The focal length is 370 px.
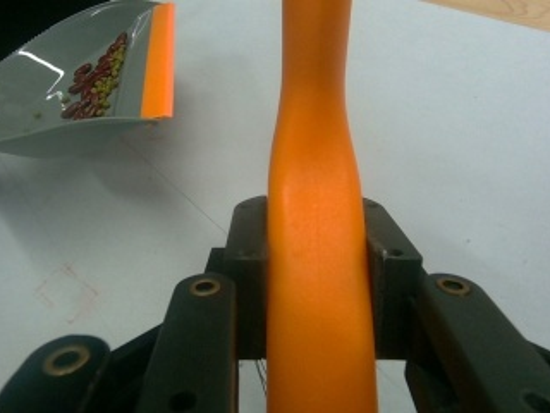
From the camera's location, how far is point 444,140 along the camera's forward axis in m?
0.259

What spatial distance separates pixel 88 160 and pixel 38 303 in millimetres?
128

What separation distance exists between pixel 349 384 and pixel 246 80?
0.313 meters

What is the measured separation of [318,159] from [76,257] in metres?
0.230

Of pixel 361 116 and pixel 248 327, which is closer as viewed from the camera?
pixel 248 327

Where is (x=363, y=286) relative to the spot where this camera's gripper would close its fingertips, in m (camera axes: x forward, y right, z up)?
(-0.033, 0.011, -0.011)

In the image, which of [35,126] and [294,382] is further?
[35,126]

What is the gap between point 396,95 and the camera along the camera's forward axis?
0.294m

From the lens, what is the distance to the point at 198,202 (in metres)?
0.269

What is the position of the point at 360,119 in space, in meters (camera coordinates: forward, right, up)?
(0.287, 0.065, 0.067)

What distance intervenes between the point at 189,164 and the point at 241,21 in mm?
203

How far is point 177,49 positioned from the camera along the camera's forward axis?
0.396 m

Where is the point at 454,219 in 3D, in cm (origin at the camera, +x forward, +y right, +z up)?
(22.2, 10.7, -0.8)

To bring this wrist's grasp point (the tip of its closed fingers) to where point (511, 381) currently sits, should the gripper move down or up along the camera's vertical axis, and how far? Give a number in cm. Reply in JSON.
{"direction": "down", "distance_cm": 1.6}

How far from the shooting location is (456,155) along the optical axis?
249 mm

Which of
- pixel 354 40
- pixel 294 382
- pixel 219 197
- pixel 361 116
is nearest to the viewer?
pixel 294 382

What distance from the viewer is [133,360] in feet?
0.209

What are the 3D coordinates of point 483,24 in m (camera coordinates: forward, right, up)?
(0.324, 0.182, 0.158)

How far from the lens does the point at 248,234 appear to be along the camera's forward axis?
0.086 meters

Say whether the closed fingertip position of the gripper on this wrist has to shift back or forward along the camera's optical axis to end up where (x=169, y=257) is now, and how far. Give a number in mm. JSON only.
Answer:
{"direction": "forward", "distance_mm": 133}

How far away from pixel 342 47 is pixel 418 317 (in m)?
0.067

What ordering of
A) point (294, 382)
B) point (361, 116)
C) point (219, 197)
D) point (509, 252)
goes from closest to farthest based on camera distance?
point (294, 382)
point (509, 252)
point (219, 197)
point (361, 116)

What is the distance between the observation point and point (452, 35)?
1.064 feet

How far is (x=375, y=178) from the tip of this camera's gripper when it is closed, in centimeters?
15.3

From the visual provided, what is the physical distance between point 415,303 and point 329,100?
2.10 inches

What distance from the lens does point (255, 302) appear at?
7.8 cm

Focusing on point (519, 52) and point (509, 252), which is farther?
point (519, 52)
